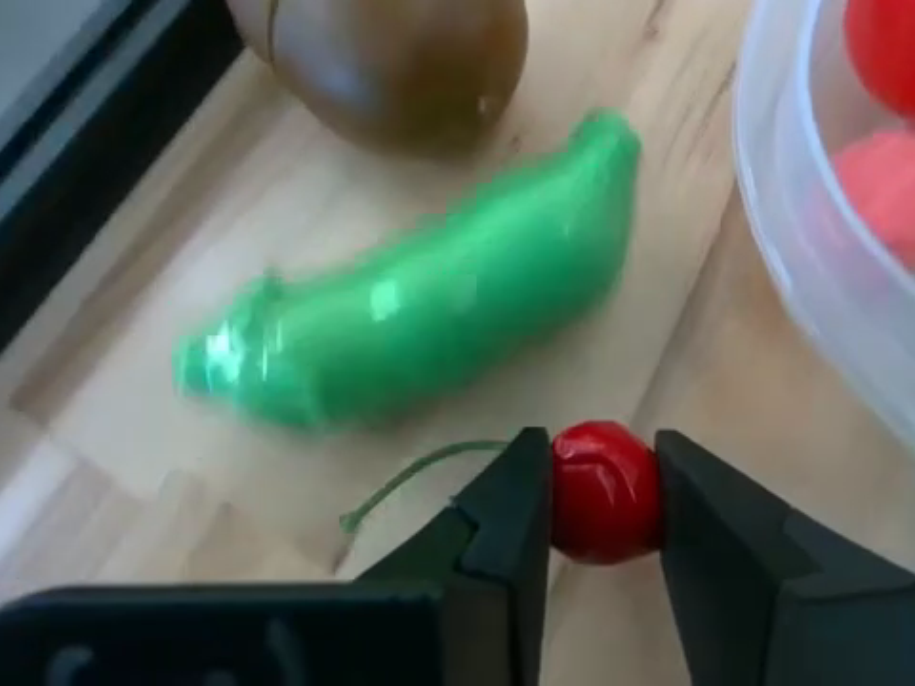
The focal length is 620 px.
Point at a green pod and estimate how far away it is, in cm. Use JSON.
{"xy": [427, 284], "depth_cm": 11.0}
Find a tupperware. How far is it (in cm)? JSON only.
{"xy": [896, 351], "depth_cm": 8.0}
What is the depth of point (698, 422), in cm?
12.6
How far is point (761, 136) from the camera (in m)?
0.094
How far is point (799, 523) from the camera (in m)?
0.071
